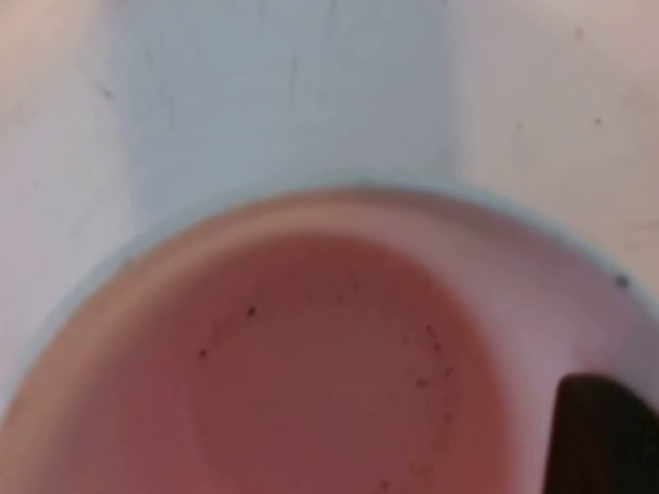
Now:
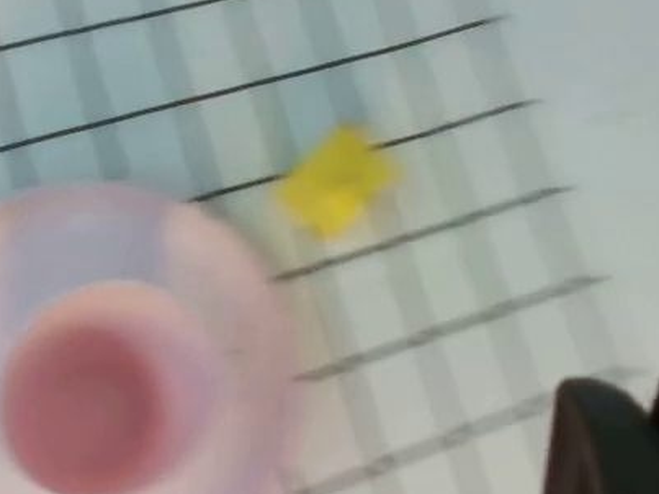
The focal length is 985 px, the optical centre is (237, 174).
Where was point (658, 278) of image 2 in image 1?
out of view
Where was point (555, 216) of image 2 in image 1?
out of view
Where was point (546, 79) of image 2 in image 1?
out of view
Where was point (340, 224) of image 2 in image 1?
out of view
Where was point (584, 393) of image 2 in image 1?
on the gripper
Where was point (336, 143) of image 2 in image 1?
out of view
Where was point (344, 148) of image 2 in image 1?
out of view
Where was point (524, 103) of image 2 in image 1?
out of view
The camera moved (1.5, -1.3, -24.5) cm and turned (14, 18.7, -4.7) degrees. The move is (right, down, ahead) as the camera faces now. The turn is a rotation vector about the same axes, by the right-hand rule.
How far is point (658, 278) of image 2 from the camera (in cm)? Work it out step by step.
Match in image 1: out of view, so can't triangulate
Depth by eye: about 52.6 cm
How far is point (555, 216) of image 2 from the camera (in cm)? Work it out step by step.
Match in image 1: out of view, so can't triangulate
Depth by eye: about 52.4 cm
